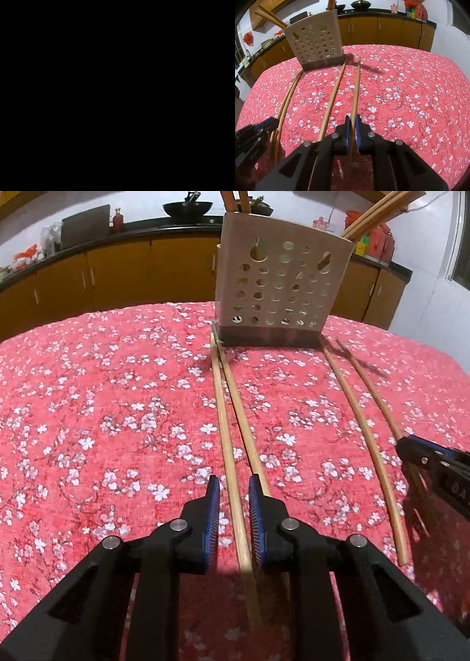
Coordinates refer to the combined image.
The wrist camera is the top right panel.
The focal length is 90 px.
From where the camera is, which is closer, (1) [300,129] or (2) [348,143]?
(2) [348,143]

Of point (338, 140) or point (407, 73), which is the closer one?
point (338, 140)

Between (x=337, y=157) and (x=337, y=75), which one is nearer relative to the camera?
(x=337, y=157)

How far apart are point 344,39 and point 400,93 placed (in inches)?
50.38

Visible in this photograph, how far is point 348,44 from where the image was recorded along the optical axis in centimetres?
119.8

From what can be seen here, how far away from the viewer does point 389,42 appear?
1149 mm

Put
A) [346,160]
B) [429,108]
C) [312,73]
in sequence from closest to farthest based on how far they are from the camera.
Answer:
[346,160]
[429,108]
[312,73]

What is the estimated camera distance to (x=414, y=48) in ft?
3.798

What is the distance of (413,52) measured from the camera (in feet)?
0.836

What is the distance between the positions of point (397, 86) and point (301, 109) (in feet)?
0.632

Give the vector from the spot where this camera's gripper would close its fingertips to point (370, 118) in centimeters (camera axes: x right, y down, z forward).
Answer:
(2.7, -0.3, 0.0)

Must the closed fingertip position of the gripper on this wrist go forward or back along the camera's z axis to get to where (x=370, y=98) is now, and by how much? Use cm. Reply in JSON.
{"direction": "forward", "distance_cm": 2.2}

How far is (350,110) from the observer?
0.142 meters

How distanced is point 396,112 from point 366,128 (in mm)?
69

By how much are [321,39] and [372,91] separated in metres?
0.160

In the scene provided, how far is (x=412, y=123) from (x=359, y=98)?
100 millimetres

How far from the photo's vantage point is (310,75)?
216 mm

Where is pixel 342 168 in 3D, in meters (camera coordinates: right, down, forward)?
(-0.012, 0.094, 0.088)

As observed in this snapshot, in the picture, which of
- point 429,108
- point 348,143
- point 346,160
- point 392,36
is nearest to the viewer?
point 348,143

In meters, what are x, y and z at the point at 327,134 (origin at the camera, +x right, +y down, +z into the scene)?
(-0.036, 0.056, 0.120)

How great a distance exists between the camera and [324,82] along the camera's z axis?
189 mm

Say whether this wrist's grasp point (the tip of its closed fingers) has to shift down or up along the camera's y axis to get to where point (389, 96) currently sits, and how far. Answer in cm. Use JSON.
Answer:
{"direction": "up", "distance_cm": 3.5}

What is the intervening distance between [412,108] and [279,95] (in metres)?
0.309

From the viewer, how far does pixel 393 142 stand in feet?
0.219

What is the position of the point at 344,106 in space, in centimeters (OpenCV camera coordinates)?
(-1.2, 1.7, 14.7)

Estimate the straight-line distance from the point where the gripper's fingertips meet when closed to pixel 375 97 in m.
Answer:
0.056

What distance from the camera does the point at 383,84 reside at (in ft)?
0.554
